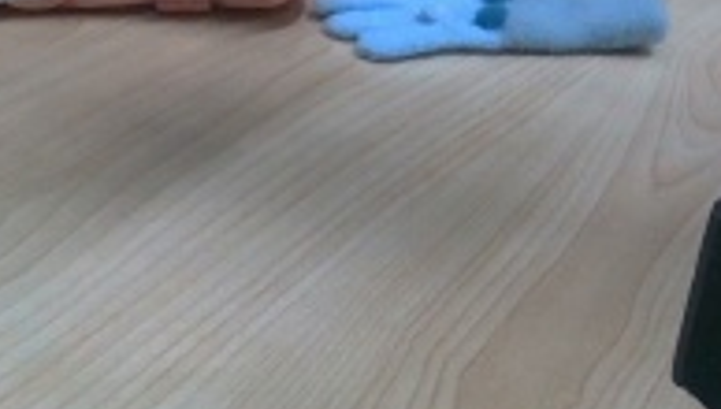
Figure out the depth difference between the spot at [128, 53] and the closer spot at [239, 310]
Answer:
About 10.6 cm.
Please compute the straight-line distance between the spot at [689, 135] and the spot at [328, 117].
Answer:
About 11.8 cm.
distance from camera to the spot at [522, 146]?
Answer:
About 26.9 cm.
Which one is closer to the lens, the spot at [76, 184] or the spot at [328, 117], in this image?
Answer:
The spot at [76, 184].
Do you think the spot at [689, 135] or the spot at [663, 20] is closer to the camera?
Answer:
The spot at [689, 135].
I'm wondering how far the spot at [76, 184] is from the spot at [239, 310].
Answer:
About 7.1 cm.
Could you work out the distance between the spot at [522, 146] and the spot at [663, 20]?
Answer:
About 10.4 cm.
